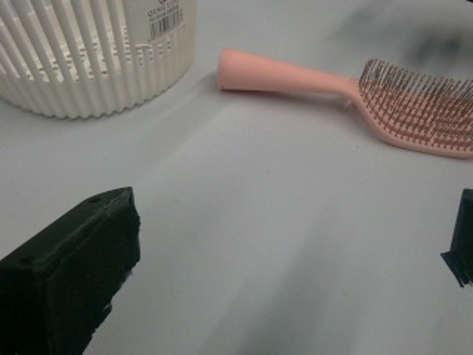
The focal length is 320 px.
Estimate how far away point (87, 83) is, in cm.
18.8
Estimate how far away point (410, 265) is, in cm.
17.8
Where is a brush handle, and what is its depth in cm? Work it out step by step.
Location: (249, 71)
Edge pixels: (218, 68), (334, 74)
Apparent size = √((334 − 218)² + (74 − 68)²) = 116 px
Actual size ≈ 8.8 cm
Distance from the camera = focal length × actual size ÷ apparent size = 320 × 8.8 ÷ 116 = 24.3 cm
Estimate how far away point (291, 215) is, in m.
0.188
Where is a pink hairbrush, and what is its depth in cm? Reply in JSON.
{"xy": [439, 116], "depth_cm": 25.4}
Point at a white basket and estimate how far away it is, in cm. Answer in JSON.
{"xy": [62, 59], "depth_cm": 17.4}
